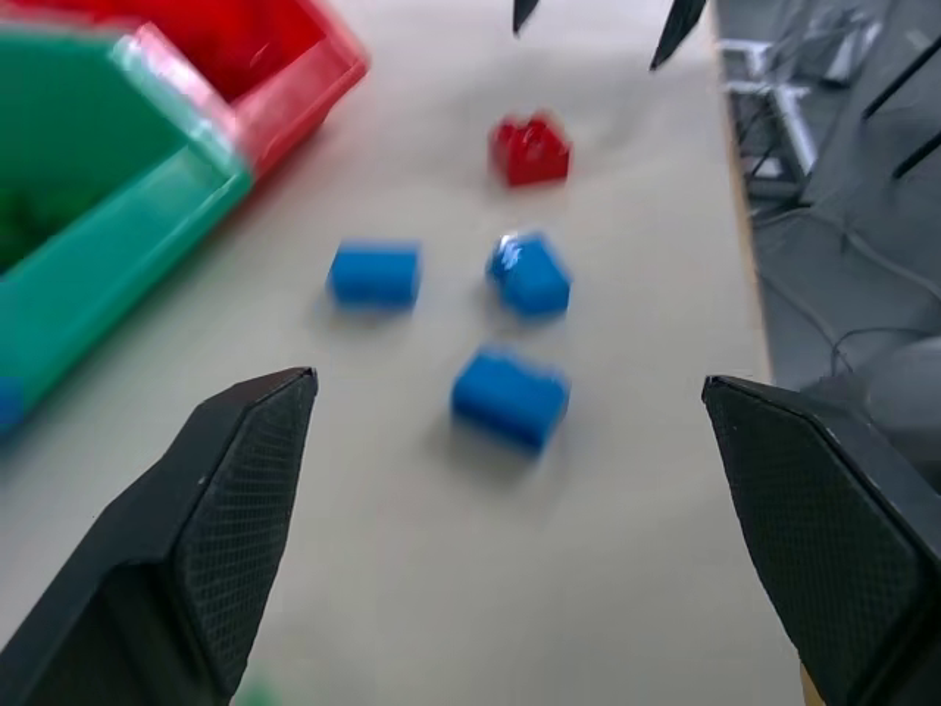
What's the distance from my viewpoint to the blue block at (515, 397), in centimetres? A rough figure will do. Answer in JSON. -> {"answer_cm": 17}
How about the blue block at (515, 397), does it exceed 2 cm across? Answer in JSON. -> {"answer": true}
